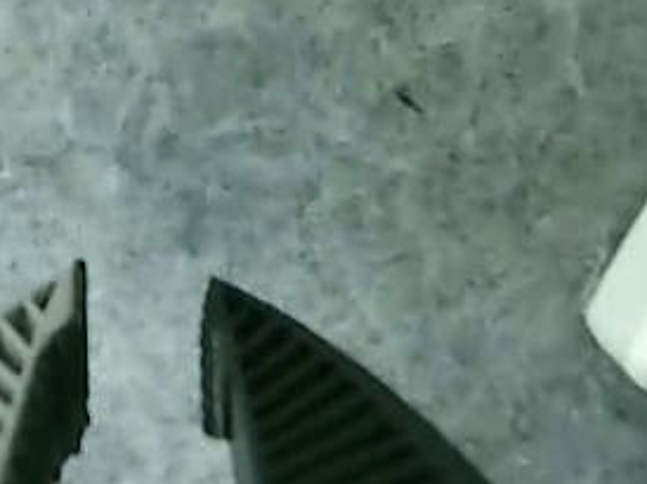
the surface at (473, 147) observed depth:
132mm
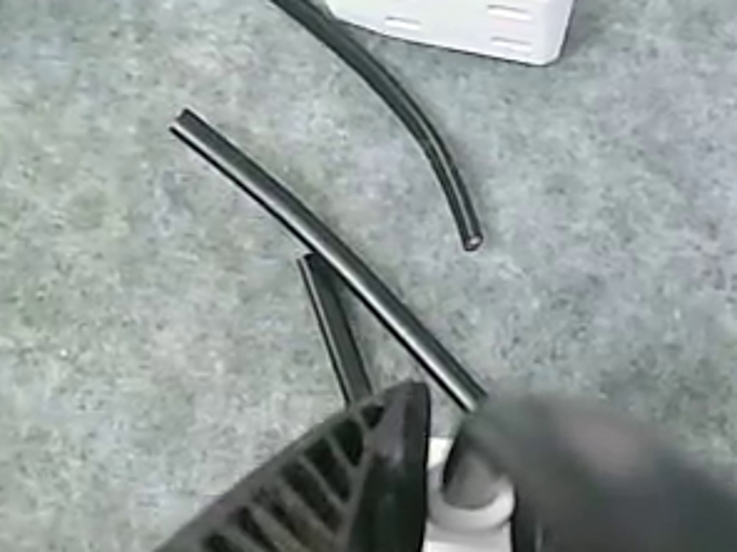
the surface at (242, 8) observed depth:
241mm
